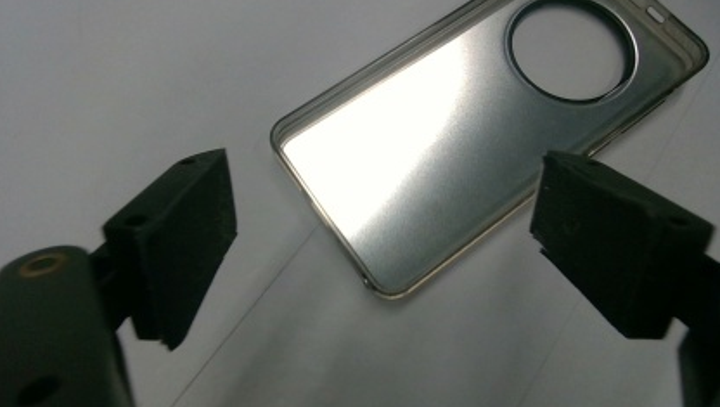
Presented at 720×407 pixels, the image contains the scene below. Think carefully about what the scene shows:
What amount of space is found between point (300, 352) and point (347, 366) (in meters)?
0.017

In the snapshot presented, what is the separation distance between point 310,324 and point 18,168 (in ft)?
0.425

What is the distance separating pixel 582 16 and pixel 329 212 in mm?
144

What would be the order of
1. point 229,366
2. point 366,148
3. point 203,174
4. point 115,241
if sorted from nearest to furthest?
point 115,241
point 203,174
point 229,366
point 366,148

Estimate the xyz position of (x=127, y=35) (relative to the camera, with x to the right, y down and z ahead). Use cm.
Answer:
(-10.2, -7.3, 16.3)

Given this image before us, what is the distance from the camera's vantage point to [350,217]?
5.61 inches

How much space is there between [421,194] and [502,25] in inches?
3.49

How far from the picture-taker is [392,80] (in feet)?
0.519

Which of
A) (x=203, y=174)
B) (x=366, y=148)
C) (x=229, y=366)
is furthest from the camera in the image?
(x=366, y=148)

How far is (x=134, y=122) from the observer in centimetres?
15.2

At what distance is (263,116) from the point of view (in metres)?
0.153

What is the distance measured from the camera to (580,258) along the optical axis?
0.275ft

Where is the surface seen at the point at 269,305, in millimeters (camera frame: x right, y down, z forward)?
(-32, 36, 134)

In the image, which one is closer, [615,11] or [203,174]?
[203,174]

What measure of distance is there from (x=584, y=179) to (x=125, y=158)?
0.514 feet

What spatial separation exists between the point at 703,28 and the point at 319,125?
0.176m

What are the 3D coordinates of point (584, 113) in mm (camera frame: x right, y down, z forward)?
(93, -37, 154)

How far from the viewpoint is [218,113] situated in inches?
6.03

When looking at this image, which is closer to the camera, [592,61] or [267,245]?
[267,245]

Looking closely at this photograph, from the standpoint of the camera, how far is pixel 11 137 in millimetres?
149

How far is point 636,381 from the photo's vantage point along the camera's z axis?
0.422 ft

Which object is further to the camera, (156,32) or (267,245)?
(156,32)

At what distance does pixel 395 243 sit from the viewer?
14.0cm
